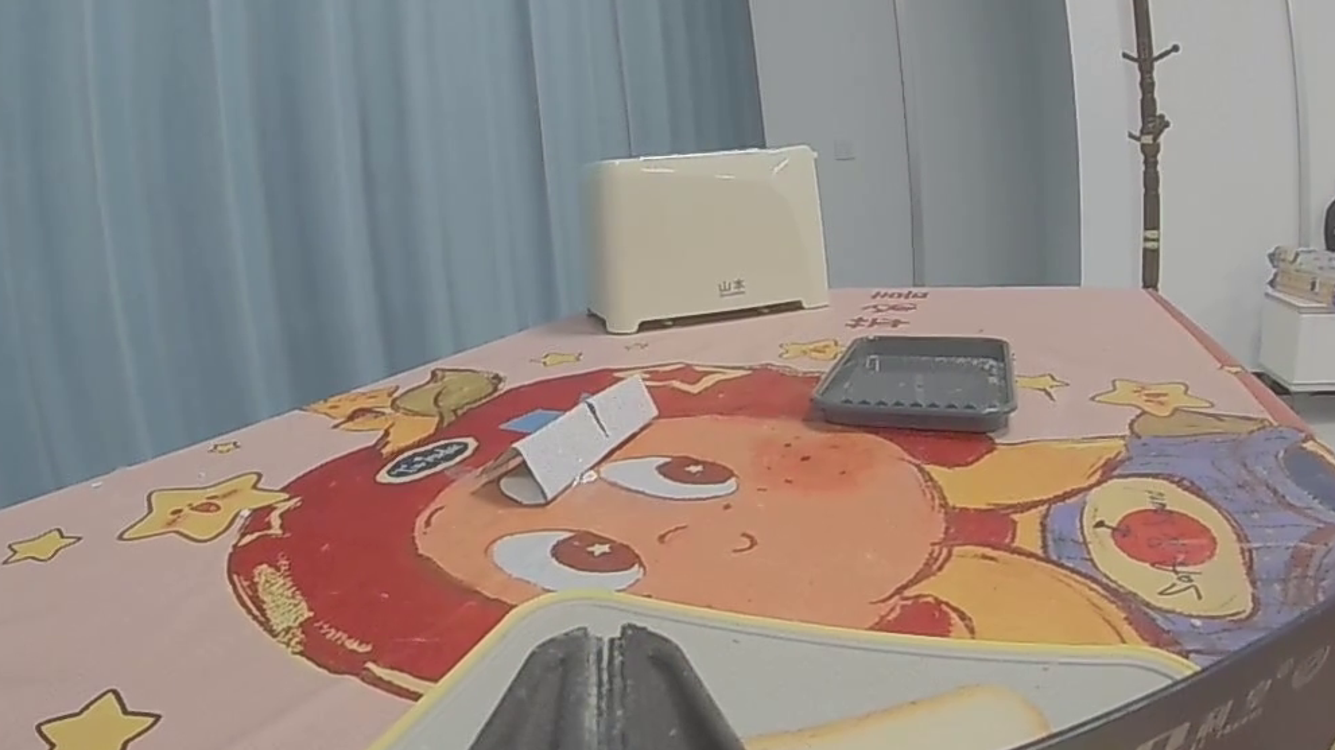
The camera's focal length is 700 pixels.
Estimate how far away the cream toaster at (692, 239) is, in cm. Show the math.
True size ≈ 23.0 cm
Edge pixels: (589, 249), (821, 228)
Size in pixels = sqrt((821 - 589)^2 + (249 - 228)^2) = 233 px
Distance = focal length * true size / size in pixels = 700 * 23.0 / 233 = 69.1 cm
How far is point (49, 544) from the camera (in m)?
0.268
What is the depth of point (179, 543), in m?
0.273
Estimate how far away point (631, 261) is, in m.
0.640
